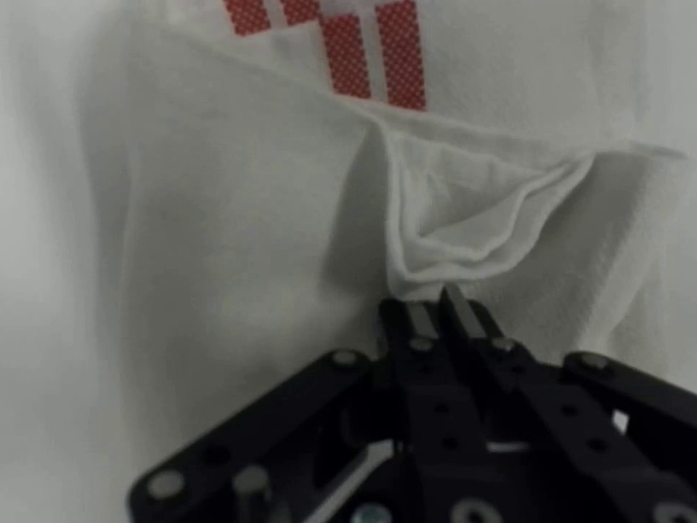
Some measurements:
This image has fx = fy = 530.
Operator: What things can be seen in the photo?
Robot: A cloth and a gripper
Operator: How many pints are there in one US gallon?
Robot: Eight pints
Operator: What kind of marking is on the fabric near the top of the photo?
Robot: Red stripes or bars
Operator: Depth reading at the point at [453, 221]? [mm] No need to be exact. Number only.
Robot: 169
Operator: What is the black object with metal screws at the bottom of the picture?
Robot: A robot gripper
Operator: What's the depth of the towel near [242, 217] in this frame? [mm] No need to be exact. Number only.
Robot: 158
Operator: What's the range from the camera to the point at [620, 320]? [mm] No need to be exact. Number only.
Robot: 186
